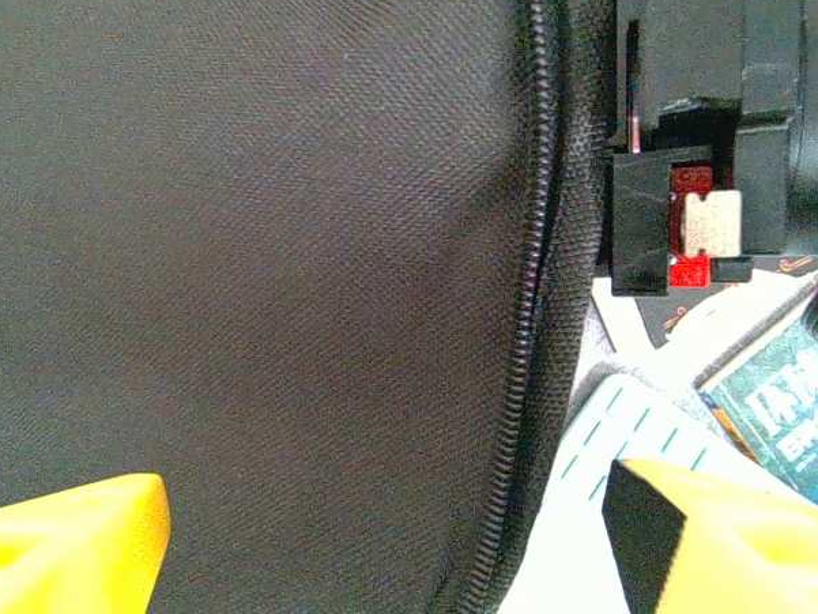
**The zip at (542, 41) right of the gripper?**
Yep

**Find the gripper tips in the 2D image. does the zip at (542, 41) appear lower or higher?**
Higher

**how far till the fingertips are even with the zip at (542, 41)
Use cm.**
3.8

